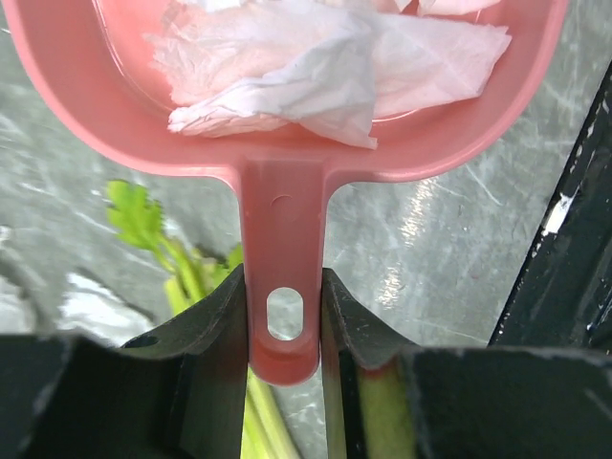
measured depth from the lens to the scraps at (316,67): 10.0 cm
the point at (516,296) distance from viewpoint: 27.3 cm
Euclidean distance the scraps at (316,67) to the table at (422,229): 19.1 cm
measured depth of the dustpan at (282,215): 10.5 cm
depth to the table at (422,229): 26.7 cm
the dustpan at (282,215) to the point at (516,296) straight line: 23.9 cm
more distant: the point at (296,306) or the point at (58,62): The point at (296,306)
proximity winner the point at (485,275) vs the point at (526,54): The point at (526,54)
